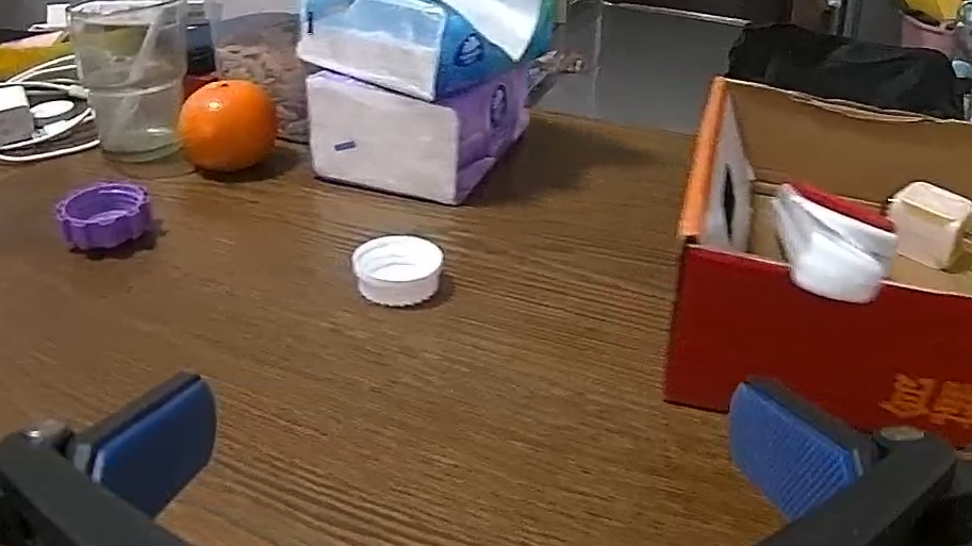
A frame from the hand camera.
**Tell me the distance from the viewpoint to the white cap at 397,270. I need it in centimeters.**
35.3 cm

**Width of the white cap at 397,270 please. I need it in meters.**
0.041 m

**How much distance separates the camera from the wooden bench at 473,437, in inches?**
10.7 in

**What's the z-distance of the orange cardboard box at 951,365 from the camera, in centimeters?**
24.0 cm

